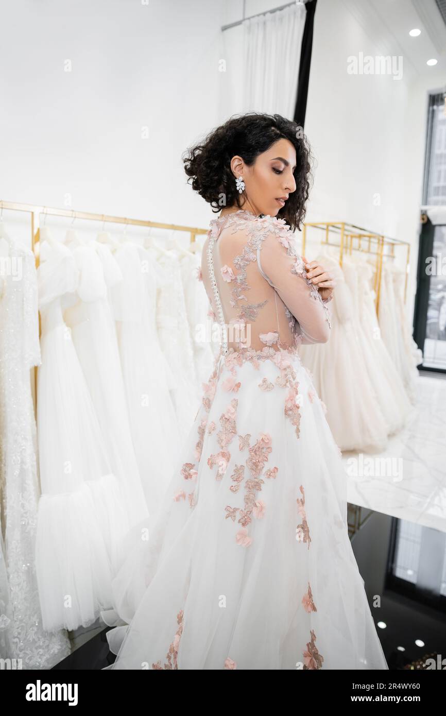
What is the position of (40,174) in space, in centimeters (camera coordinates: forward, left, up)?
(242, 95, 96)

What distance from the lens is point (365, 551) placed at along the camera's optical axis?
8.09 feet

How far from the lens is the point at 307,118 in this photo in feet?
12.4

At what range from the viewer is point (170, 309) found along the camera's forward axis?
2.69 m

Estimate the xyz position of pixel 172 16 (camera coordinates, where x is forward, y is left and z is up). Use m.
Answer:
(3.13, 0.34, 2.31)

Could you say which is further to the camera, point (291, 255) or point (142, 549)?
point (142, 549)

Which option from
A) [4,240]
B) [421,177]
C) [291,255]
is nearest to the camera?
[291,255]

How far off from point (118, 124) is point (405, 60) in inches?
162

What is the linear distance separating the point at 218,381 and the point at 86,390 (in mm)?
870

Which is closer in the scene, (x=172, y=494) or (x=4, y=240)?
(x=172, y=494)

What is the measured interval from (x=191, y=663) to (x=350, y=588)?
51 cm

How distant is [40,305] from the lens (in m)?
2.07

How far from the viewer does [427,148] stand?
6.18 m

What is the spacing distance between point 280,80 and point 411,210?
4.38 meters

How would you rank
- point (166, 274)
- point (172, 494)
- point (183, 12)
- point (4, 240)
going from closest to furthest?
point (172, 494)
point (4, 240)
point (166, 274)
point (183, 12)

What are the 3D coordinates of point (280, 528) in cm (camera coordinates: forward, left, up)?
(135, -17, -50)

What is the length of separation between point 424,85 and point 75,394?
19.9 feet

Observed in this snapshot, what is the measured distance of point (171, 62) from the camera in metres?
3.15

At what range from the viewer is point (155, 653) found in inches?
55.6

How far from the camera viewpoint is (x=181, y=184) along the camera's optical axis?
3322 mm

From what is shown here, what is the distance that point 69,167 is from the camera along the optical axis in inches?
101

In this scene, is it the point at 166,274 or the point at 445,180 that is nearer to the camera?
the point at 166,274

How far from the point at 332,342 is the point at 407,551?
6.30 feet
